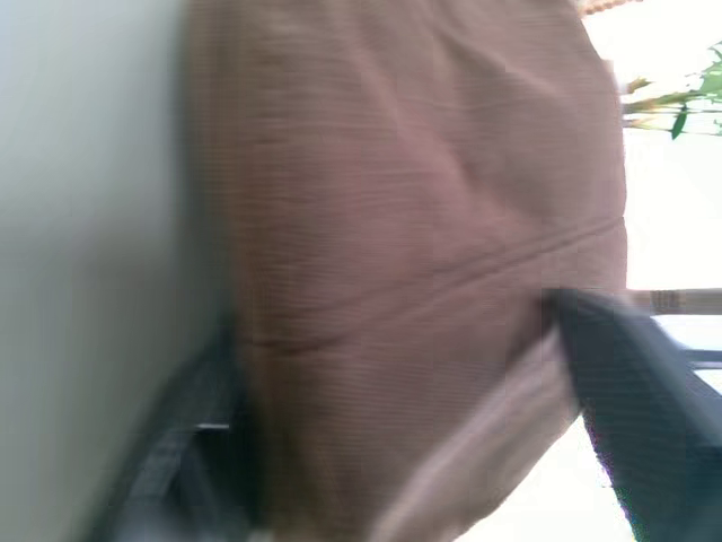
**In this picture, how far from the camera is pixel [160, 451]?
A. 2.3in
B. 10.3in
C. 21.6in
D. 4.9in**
A. 2.3in

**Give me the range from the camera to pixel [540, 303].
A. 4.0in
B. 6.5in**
A. 4.0in

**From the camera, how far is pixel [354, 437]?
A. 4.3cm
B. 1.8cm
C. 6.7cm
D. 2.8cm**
C. 6.7cm

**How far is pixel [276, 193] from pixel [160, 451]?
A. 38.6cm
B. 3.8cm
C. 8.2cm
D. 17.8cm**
B. 3.8cm

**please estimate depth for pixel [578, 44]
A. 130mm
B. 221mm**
A. 130mm

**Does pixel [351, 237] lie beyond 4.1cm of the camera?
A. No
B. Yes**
B. Yes

